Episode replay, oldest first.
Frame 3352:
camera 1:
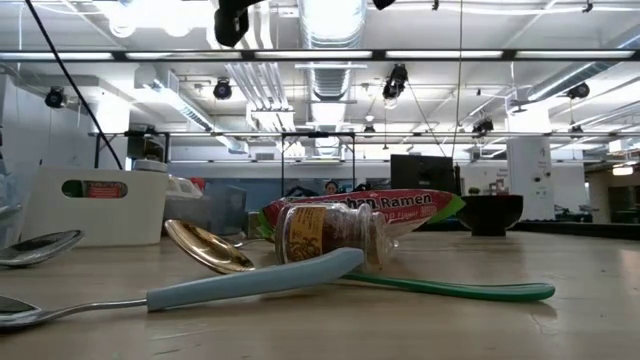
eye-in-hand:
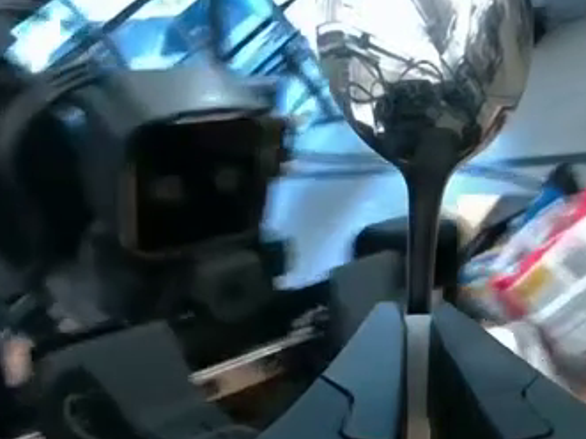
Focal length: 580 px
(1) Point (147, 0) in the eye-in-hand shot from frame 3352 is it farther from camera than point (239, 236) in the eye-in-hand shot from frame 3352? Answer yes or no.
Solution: Yes
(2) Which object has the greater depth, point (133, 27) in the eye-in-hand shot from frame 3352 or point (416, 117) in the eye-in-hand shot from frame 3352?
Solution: Point (133, 27) in the eye-in-hand shot from frame 3352
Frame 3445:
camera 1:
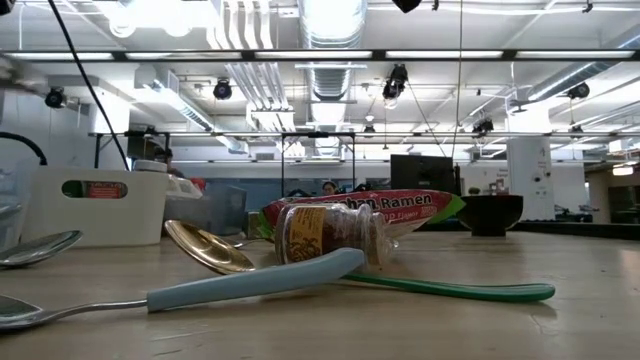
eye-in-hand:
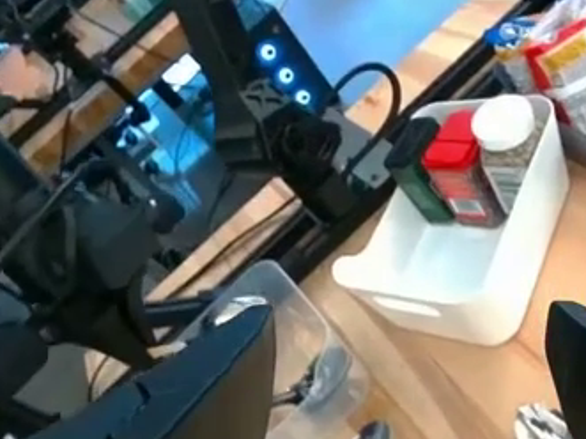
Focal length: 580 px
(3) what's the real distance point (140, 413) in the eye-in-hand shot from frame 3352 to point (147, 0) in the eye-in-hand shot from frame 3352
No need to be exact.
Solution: 4967 millimetres
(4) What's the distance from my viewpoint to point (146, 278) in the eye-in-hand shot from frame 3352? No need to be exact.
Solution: 178 millimetres
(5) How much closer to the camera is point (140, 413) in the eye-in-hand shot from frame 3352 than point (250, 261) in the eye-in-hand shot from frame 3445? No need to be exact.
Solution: 510 millimetres
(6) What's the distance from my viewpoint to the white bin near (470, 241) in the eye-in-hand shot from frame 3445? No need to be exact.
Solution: 492 millimetres
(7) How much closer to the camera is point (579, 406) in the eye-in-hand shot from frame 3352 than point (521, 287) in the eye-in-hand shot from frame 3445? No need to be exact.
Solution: 341 millimetres
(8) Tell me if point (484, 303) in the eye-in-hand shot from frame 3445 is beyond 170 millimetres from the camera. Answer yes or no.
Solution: Yes
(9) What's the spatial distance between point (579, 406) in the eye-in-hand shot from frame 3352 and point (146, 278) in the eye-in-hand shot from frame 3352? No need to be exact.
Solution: 138 millimetres
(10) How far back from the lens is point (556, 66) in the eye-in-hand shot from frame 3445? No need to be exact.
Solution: 433 millimetres
